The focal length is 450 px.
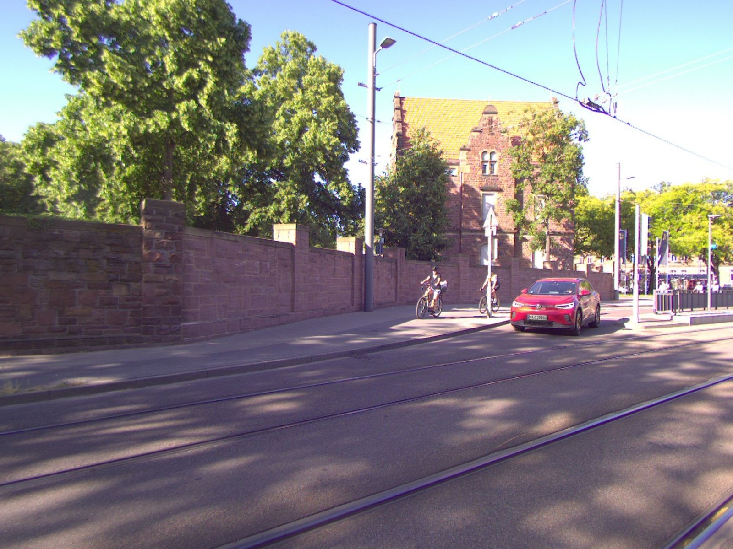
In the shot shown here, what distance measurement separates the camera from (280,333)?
10.3 metres

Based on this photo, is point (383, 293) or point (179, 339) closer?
point (179, 339)

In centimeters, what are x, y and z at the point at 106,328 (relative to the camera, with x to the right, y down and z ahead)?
(-487, 98, 850)

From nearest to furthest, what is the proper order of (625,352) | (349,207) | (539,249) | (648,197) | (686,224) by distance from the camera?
(625,352) → (349,207) → (539,249) → (686,224) → (648,197)

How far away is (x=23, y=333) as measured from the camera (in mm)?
7859

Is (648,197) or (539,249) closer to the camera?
(539,249)

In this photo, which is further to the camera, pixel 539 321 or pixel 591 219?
pixel 591 219

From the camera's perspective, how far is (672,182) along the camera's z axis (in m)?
49.3

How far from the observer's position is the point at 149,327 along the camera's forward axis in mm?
8869

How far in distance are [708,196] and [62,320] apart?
61658 millimetres

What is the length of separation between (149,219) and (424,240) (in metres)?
18.4

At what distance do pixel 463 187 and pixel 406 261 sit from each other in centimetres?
2396

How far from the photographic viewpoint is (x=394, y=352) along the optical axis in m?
9.14

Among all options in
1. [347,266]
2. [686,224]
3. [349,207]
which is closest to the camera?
[347,266]

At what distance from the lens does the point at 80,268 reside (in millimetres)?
8309

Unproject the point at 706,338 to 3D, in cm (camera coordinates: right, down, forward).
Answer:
(908, 164, 1191)

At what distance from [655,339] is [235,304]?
1065 centimetres

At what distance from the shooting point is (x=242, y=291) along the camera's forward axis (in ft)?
36.1

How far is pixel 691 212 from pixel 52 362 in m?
57.7

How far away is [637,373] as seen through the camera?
7.29 m

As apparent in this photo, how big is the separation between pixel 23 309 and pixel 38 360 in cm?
125

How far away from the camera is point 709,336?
1221 cm

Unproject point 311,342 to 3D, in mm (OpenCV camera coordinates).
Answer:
(-1144, 1360, 9358)
